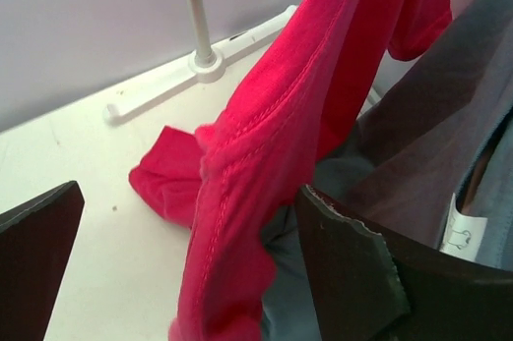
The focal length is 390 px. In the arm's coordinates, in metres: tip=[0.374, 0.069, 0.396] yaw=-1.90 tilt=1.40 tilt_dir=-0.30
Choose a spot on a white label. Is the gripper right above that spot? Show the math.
White label: pixel (462, 241)
Spot straight below the gripper: (258, 310)
Error right in the picture ≈ 0.115 m
Error up in the picture ≈ -0.009 m, ignoring height (the point only appears above the landing spot because of the viewpoint)
Picture right, in the arm's axes = (cos(yaw), sin(yaw)) = (cos(-1.90), sin(-1.90)) = (-0.323, -0.946)
Picture up, in the arm's axes = (-sin(yaw), cos(yaw)) = (0.946, -0.323)
Move = error right × picture right + error up × picture up = 0.115 × (-0.323, -0.946) + (-0.009) × (0.946, -0.323) = (-0.046, -0.106) m
Goal = tip + move = (0.374, 0.069) + (-0.046, -0.106) = (0.328, -0.037) m
Length of the move = √((-0.046)² + (-0.106)²) = 0.116 m
Lined up (within 0.02 m)? 0.116 ≥ 0.02, so no
